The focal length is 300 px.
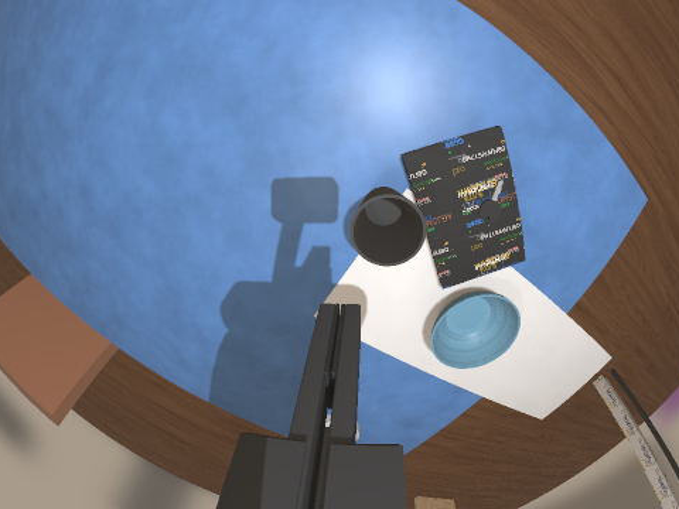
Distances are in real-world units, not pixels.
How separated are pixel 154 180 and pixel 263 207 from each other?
0.16 metres

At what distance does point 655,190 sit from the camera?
3.328 feet

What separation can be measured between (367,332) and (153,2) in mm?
547

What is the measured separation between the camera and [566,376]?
43.7 centimetres

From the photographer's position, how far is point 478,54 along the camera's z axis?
9.95 inches

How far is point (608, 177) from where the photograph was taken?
0.28m

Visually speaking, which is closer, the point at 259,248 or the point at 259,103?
the point at 259,103

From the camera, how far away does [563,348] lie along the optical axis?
407mm

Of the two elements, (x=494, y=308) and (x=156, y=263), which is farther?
(x=156, y=263)

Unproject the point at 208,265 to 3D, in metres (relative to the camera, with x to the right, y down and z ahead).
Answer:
(-0.180, 0.014, 0.389)

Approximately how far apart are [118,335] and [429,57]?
2.267 feet

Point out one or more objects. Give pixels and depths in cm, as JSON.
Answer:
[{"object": "bowl", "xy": [474, 330], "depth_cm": 39.3}, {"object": "key", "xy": [491, 205], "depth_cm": 30.4}, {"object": "cup", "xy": [388, 228], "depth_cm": 33.4}, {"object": "book", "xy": [459, 200], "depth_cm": 30.9}]

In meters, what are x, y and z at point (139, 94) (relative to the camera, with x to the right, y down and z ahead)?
(-0.264, -0.207, 0.295)

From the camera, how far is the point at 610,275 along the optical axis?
4.143 ft

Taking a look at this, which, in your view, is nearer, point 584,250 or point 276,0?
point 276,0

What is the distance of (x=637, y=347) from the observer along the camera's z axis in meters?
1.48

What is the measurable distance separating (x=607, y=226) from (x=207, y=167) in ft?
1.81

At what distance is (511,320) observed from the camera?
351mm
